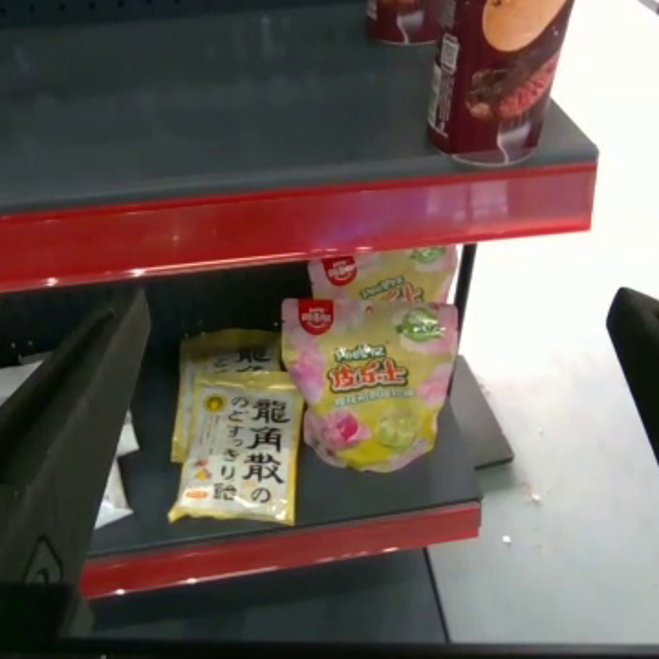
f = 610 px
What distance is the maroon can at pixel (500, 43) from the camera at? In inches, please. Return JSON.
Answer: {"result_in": 12.0}
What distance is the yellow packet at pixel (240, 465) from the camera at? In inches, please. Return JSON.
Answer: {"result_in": 26.8}
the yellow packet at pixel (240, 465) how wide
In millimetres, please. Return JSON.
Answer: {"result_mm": 120}
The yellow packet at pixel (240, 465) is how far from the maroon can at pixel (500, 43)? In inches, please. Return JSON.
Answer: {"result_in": 20.3}
